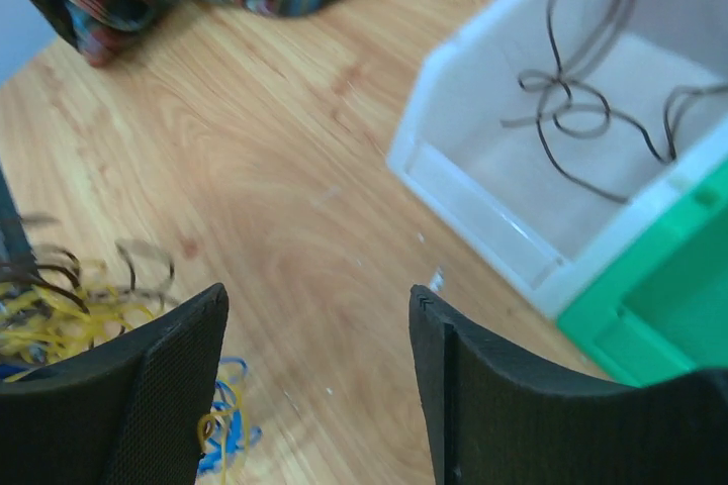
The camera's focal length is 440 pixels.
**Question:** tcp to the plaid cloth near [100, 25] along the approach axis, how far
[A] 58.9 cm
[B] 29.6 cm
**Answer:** B

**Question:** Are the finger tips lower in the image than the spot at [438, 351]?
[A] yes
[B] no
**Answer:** B

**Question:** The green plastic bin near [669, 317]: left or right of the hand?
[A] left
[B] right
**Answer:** B

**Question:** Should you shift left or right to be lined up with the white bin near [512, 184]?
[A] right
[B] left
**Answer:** A

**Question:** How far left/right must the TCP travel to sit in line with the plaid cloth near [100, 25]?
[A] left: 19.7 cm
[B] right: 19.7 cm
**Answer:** A

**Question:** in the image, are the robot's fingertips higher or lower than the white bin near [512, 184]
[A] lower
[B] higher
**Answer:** A

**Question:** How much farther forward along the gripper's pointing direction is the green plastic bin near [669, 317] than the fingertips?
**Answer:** 2.3 cm

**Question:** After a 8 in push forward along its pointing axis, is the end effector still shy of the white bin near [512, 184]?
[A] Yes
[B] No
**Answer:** B

